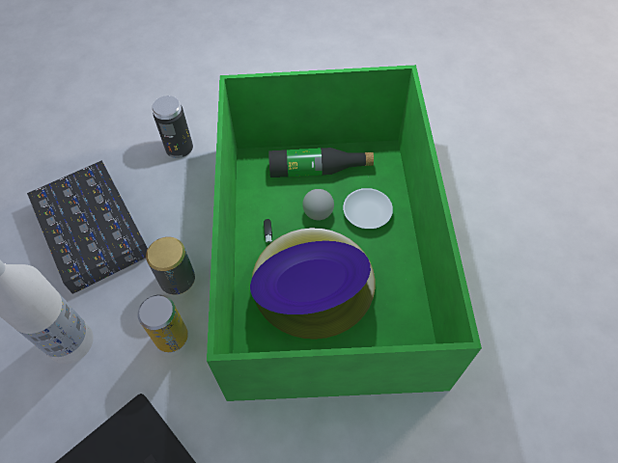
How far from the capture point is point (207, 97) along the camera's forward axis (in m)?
1.39

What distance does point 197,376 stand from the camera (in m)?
1.00

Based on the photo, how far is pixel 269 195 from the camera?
1218 mm

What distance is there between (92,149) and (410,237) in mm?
777

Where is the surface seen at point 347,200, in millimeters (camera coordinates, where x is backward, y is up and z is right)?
(-1184, 68, 82)

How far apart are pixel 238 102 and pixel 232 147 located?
0.315 feet

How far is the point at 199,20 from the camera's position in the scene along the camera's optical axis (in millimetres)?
1548

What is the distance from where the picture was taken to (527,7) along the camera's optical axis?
1.56 meters

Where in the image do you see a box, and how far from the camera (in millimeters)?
(87, 227), 1122 millimeters

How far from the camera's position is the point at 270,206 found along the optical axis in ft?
3.94

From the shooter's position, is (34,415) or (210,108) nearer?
(34,415)

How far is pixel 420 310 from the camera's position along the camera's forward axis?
106.9 centimetres

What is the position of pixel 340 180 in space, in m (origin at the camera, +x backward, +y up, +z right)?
(-1.237, 0.114, 0.071)

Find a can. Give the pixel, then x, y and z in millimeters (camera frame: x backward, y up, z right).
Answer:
(162, 323), at (-930, -158, -251)

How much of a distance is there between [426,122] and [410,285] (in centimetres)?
31.7

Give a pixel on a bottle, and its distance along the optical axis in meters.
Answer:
(36, 310), 0.844 meters

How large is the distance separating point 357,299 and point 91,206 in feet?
1.95

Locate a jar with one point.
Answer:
(172, 126)

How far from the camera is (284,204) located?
3.953ft

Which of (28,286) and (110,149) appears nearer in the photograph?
(28,286)

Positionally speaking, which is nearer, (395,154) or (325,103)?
(325,103)
